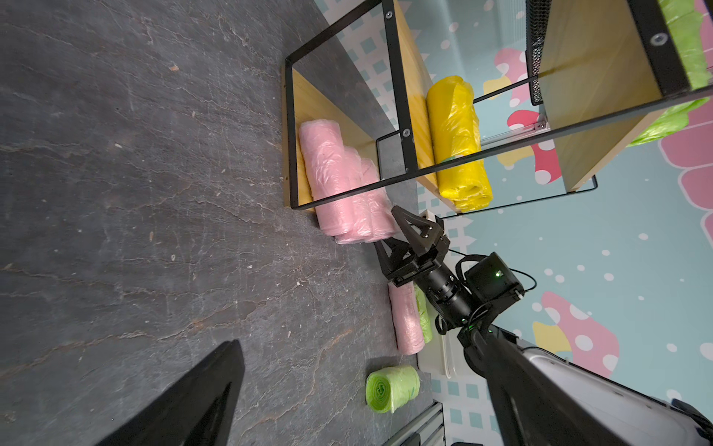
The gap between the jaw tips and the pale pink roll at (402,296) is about 43.9 centimetres.
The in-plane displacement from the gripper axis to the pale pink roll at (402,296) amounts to 8.8 centimetres to the right and 28.1 centimetres down.
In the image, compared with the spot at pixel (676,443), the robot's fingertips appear higher.
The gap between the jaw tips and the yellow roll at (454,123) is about 27.0 centimetres.
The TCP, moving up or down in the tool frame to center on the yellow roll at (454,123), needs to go 4.8 centimetres up.
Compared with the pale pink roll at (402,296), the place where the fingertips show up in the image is lower.
